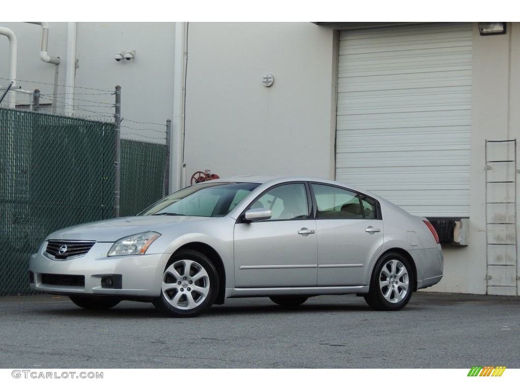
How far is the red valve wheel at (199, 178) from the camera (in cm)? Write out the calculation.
Endpoints: (189, 180), (207, 175)
True size ≈ 34.3 cm
Size in the image = √((207 - 189)² + (180 - 175)²) = 19 px
Focal length ≈ 850 px
Depth = focal length × true size / size in the image = 850 × 34.3 / 19 = 1534.5 cm
